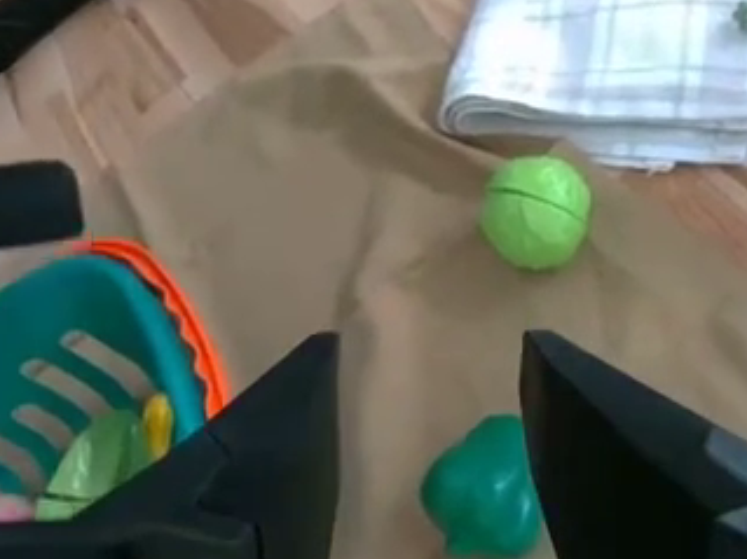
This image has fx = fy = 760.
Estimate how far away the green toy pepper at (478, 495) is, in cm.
27.4
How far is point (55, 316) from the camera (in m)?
0.373
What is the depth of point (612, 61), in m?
0.376
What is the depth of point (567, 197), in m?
0.337
